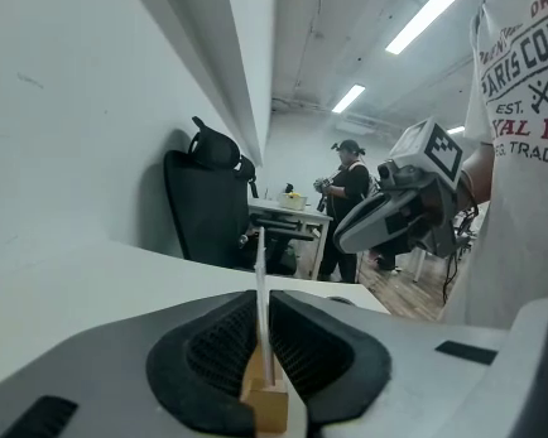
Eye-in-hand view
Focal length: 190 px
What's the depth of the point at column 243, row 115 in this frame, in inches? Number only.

53.9

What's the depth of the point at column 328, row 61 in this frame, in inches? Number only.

97.7

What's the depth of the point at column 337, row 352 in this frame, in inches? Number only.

2.6

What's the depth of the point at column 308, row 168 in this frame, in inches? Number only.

171.4

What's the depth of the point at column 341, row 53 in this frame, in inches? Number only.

88.7

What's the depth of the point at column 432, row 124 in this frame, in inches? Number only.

6.6

